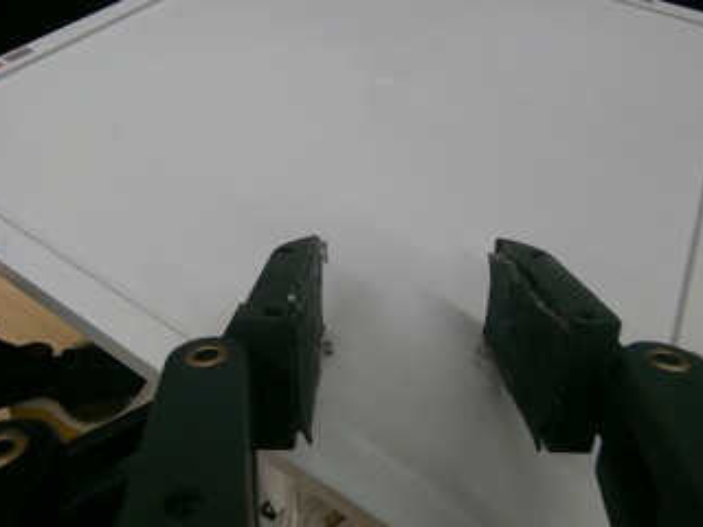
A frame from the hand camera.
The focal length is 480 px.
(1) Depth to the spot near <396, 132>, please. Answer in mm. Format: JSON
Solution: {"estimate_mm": 161}
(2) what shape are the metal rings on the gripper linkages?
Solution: round
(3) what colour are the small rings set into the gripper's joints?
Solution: brass / gold
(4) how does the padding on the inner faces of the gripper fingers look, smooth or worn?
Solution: worn, with frayed edges
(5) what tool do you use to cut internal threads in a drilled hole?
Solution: a tap
